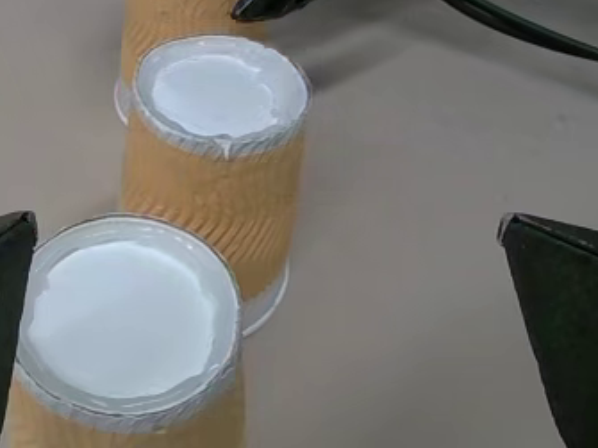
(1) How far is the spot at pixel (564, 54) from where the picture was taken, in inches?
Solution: ~14.8 in
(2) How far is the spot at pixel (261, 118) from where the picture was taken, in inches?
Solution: ~7.8 in
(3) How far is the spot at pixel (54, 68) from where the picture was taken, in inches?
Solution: ~12.5 in
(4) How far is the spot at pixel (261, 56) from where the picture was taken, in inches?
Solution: ~8.3 in
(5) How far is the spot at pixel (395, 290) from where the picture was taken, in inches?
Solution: ~10.6 in
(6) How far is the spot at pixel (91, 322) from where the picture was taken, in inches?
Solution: ~5.8 in
